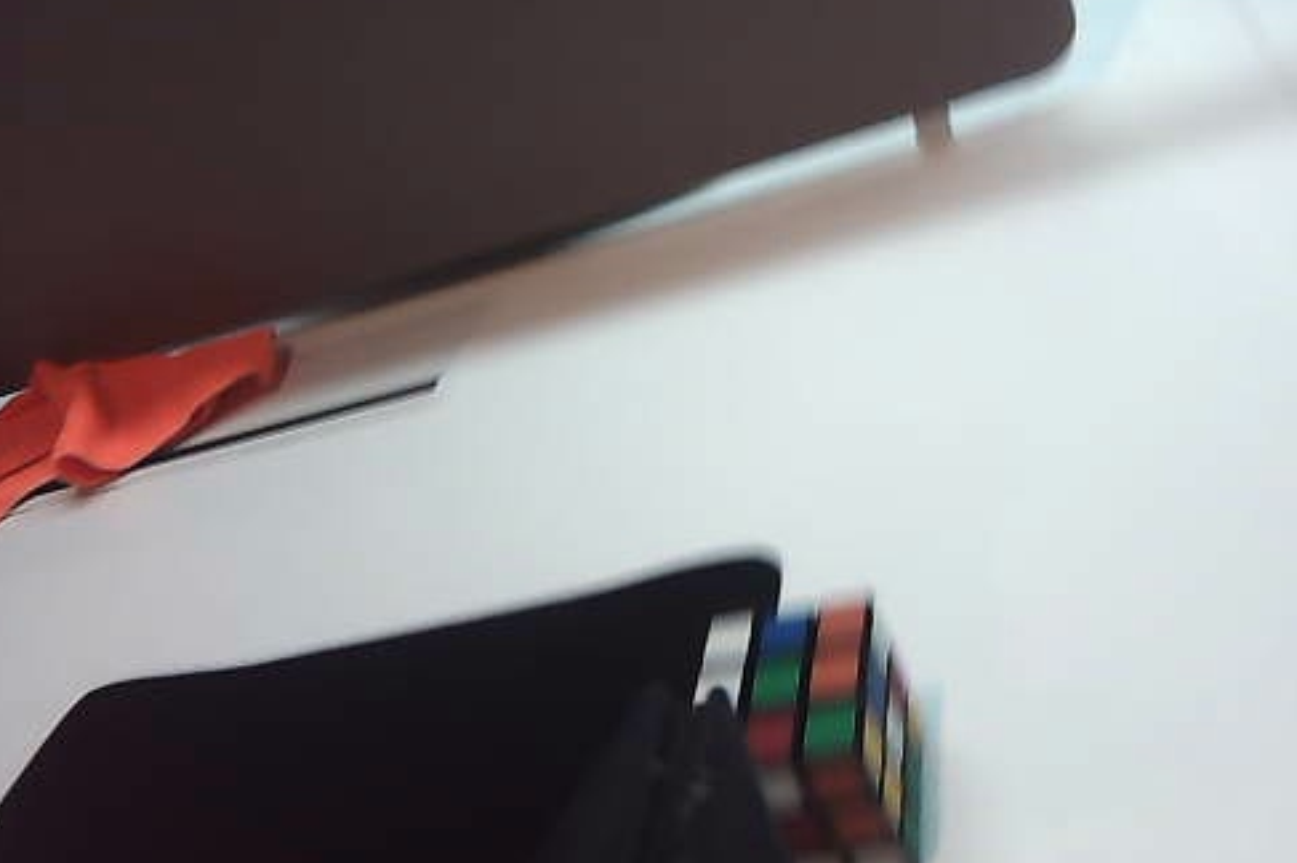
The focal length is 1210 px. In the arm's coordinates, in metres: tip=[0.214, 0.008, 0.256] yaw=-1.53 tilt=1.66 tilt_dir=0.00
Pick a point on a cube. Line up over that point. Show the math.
Cube: at (840, 755)
Where the gripper would land: below the picture
Gap right in the picture ≈ -0.051 m
Gap up in the picture ≈ 0.173 m
Picture right, in the arm's axes = (cos(yaw), sin(yaw)) = (cos(-1.53), sin(-1.53)) = (0.041, -0.999)
Picture up, in the arm's axes = (-sin(yaw), cos(yaw)) = (0.999, 0.041)
Move = gap right × picture right + gap up × picture up = -0.051 × (0.041, -0.999) + 0.173 × (0.999, 0.041) = (0.171, 0.058) m
New position = tip + move = (0.214, 0.008) + (0.171, 0.058) = (0.385, 0.066) m
Length of the move = √(0.171² + 0.058²) = 0.181 m
Lined up before the move (within 0.02 m)? 0.181 ≥ 0.02, so no
